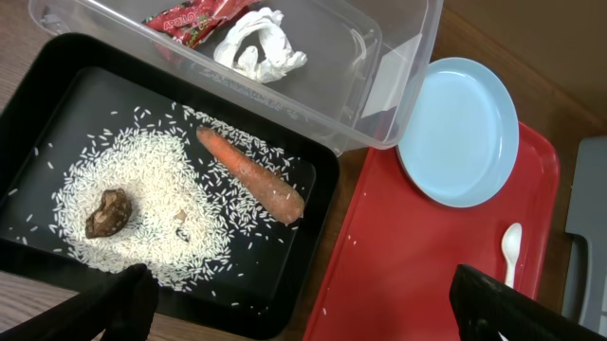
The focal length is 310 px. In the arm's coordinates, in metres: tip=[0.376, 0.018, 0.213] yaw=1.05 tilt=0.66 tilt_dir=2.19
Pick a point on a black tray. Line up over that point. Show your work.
Black tray: at (87, 80)
Going straight down, the gripper lands at: (232, 234)
Offset right in the picture ≈ -0.137 m
Offset up in the picture ≈ 0.140 m
Picture right, in the arm's axes = (cos(yaw), sin(yaw)) = (cos(1.05), sin(1.05)) = (0.498, 0.867)
Picture up, in the arm's axes = (-sin(yaw), cos(yaw)) = (-0.867, 0.498)
Move = offset right * picture right + offset up * picture up = -0.137 * (0.498, 0.867) + 0.140 * (-0.867, 0.498) = (-0.190, -0.049) m
Goal = tip + move = (0.376, 0.018) + (-0.190, -0.049) = (0.186, -0.031) m
Length of the move = sqrt((-0.190)^2 + (-0.049)^2) = 0.196 m
Lined up before the move (within 0.02 m)? 0.196 >= 0.02, so no
